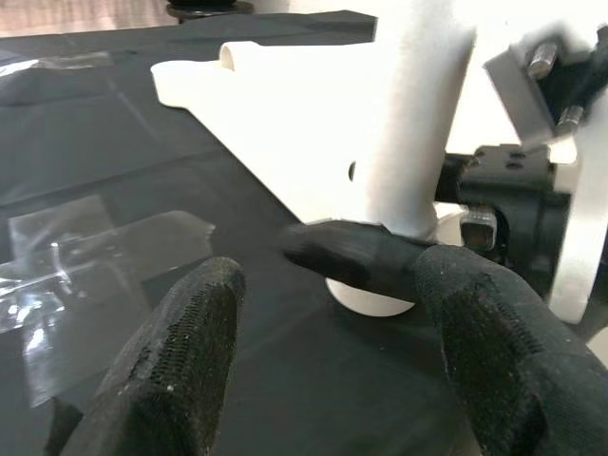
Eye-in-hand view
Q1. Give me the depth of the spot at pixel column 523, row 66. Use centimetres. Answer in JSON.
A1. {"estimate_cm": 10.8}

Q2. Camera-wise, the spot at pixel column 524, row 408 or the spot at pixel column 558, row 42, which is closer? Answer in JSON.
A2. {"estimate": "spot at pixel column 524, row 408"}

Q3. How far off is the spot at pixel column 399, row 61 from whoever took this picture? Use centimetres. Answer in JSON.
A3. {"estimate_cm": 13.3}

